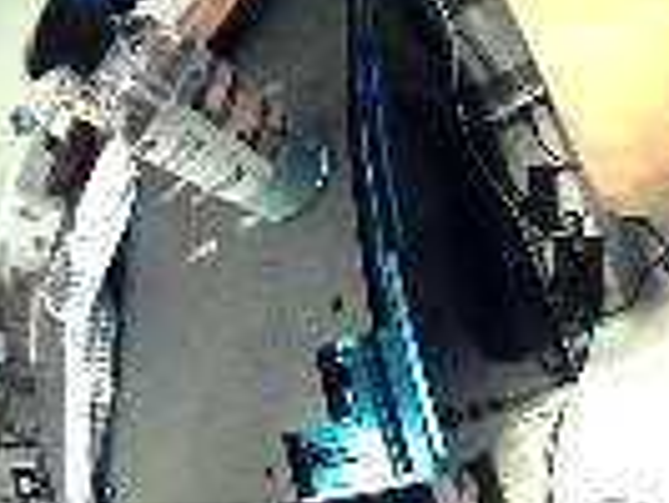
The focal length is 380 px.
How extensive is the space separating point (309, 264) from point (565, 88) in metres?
0.206

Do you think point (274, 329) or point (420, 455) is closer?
point (420, 455)

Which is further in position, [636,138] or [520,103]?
[520,103]

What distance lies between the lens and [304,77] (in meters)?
0.362

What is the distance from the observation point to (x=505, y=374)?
35.5 centimetres

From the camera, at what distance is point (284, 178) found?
0.269 meters

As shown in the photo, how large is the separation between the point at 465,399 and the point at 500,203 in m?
0.645

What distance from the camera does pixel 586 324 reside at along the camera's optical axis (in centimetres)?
73.4

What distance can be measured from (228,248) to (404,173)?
161 mm

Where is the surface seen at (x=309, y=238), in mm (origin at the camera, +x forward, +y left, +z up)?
(286, 18, 9)

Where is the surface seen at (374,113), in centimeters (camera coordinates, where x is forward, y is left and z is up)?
(32.7, -2.7, 11.5)

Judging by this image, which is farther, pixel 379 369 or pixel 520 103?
pixel 520 103

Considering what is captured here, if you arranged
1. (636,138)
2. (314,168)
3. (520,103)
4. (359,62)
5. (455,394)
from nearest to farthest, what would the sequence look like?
(636,138) < (455,394) < (314,168) < (359,62) < (520,103)

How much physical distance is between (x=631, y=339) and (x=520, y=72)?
2.722 feet

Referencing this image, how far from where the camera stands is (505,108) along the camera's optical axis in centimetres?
99.7

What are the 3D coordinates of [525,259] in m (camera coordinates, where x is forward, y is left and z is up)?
(0.781, -0.414, -0.011)

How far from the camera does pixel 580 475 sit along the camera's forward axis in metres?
0.693

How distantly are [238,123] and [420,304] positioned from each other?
6.13 inches

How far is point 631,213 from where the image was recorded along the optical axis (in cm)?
17.3

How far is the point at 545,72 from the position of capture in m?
0.216

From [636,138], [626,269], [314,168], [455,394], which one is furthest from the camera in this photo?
[626,269]

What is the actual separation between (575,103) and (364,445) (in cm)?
25.1

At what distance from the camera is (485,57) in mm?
957
